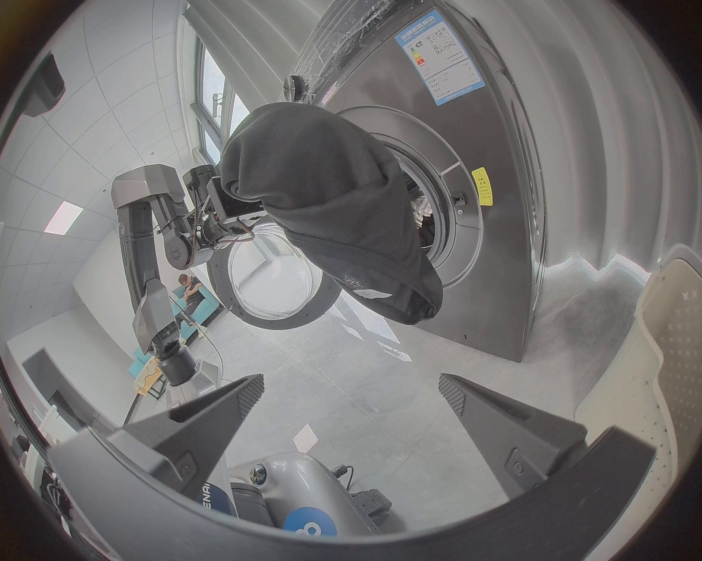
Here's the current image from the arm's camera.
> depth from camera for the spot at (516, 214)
Around 19.8 cm.
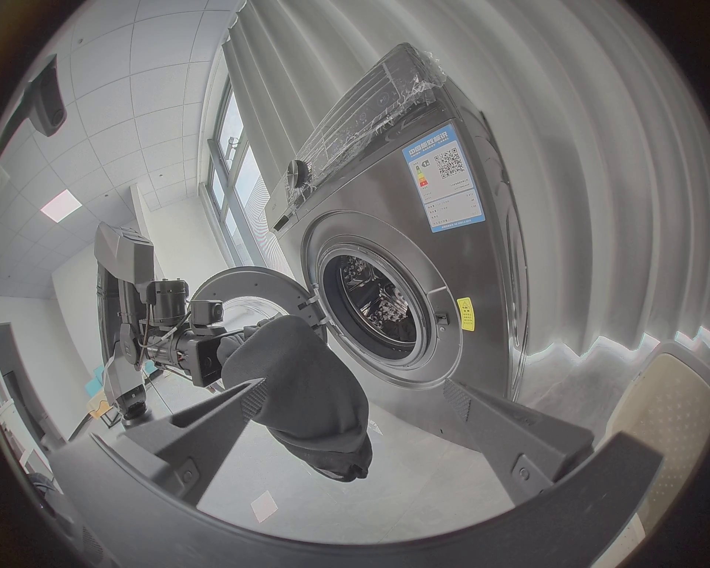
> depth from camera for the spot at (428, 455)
Around 42.7 cm.
